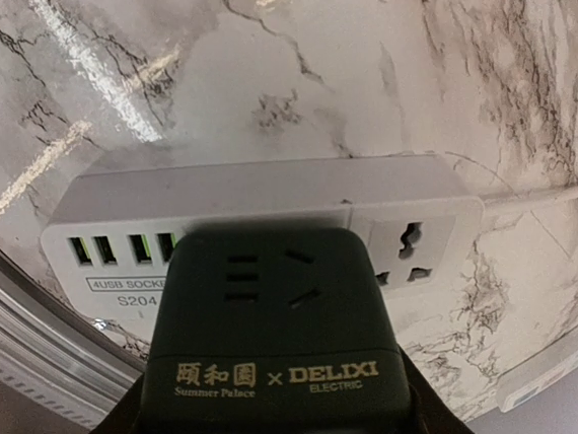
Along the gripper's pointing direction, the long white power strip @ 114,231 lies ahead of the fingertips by 26 millimeters.
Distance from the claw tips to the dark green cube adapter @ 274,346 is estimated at 31 millimeters.
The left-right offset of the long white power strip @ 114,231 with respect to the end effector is 47 millimeters to the left.
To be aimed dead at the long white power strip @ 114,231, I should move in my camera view up.
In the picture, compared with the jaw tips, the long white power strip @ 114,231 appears higher.
